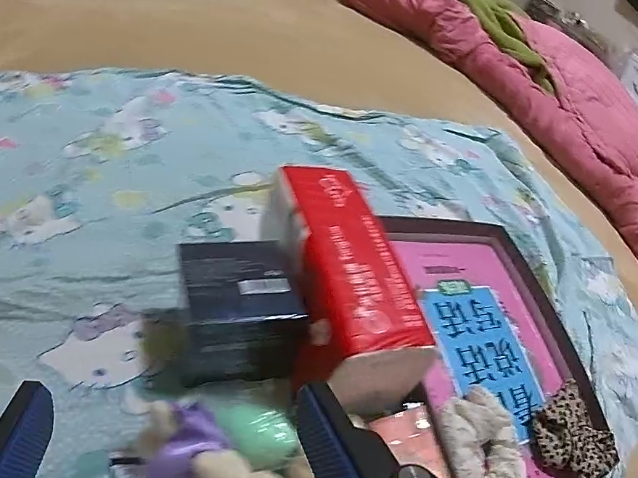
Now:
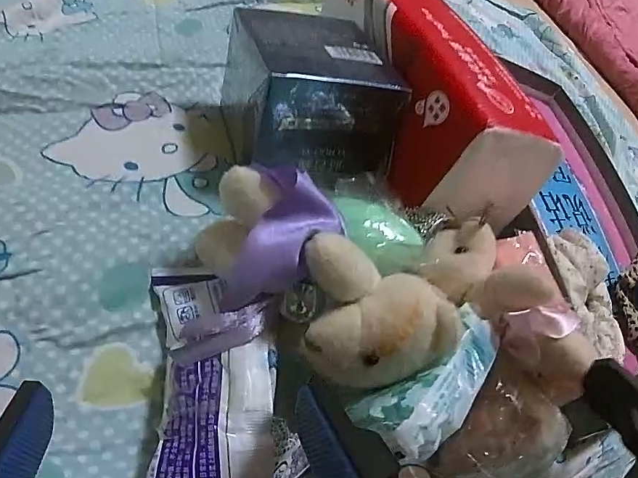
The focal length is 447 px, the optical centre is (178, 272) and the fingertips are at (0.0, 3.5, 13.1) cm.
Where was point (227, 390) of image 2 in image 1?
out of view
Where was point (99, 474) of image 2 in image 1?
out of view
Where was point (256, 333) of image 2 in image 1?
out of view
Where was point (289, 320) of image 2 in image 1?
out of view
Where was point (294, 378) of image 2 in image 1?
out of view
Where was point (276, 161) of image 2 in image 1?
[202, 371]
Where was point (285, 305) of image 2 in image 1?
out of view
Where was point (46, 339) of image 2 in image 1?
out of view
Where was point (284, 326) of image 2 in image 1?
out of view
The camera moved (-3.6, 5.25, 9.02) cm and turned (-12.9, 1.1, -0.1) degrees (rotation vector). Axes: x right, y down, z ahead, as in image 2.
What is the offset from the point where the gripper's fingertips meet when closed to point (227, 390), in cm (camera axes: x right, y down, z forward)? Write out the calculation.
In image 1: out of view, so can't triangulate
Depth ≈ 13.4 cm
Right of the camera ≈ 1.5 cm
Down from the camera ≈ 3.7 cm
Offset = (right, down, depth) - fingertips = (1.5, 3.7, 13.4) - (0.0, 3.5, 13.1) = (1.5, 0.2, 0.3) cm
Between the fingers? yes
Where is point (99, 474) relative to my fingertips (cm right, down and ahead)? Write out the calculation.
In image 1: out of view, so can't triangulate
Depth ≈ 14.3 cm
Right of the camera ≈ -2.7 cm
Down from the camera ≈ 7.0 cm
Offset = (right, down, depth) - fingertips = (-2.7, 7.0, 14.3) - (0.0, 3.5, 13.1) = (-2.7, 3.5, 1.2) cm
Between the fingers? no
